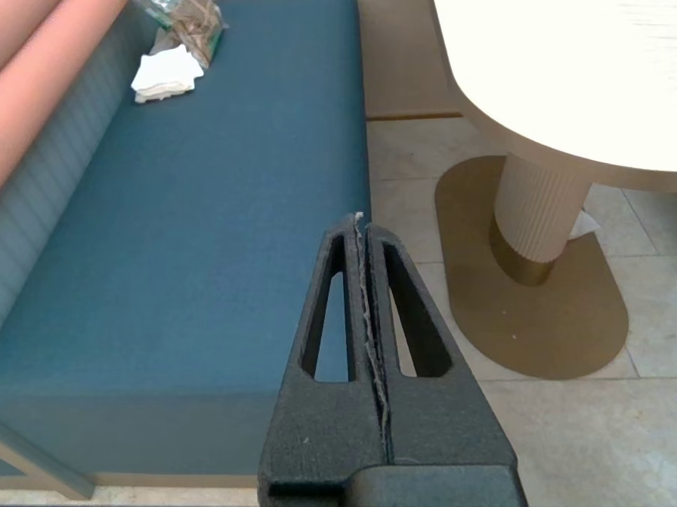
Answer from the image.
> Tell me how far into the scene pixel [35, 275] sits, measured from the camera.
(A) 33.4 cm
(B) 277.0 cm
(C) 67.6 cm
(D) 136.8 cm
C
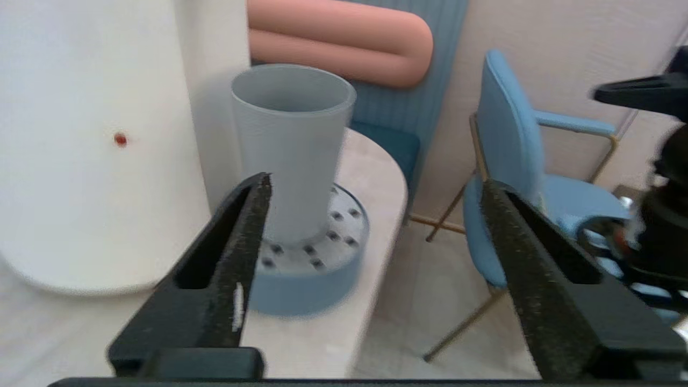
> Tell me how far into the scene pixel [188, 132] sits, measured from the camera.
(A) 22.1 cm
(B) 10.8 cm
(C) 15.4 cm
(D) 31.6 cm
A
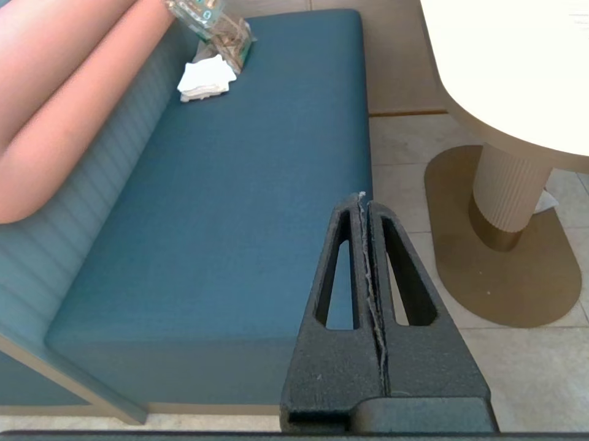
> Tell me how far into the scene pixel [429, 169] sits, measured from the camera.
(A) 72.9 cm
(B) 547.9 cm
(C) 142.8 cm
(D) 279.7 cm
C
